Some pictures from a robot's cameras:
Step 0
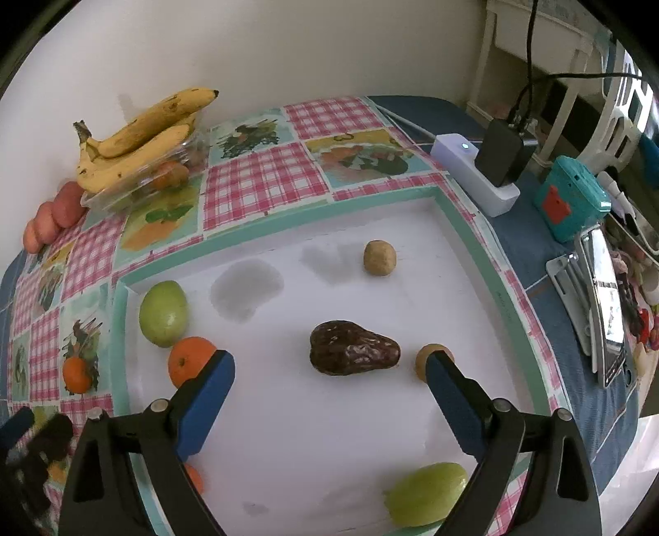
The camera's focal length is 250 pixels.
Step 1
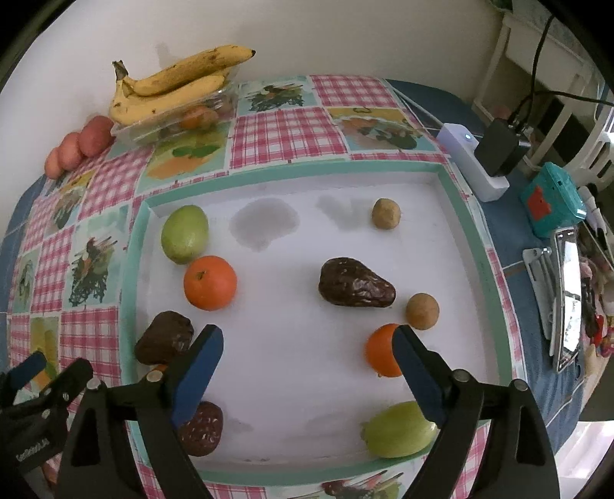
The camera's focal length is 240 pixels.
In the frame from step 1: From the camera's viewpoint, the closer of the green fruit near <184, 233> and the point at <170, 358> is the point at <170, 358>.
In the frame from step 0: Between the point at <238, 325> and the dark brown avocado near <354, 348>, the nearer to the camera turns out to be the dark brown avocado near <354, 348>.
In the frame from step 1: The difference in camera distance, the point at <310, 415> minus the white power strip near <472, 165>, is -0.070 meters.
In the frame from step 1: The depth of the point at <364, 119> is 0.258 meters.
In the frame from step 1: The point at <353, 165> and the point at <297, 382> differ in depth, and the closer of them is the point at <297, 382>.
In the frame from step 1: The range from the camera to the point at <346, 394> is 0.144 meters.
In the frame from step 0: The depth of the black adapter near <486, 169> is 0.201 meters.
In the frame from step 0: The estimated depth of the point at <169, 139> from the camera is 0.209 meters.
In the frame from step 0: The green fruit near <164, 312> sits 0.143 meters from the camera.
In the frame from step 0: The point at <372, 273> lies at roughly 0.180 meters from the camera.
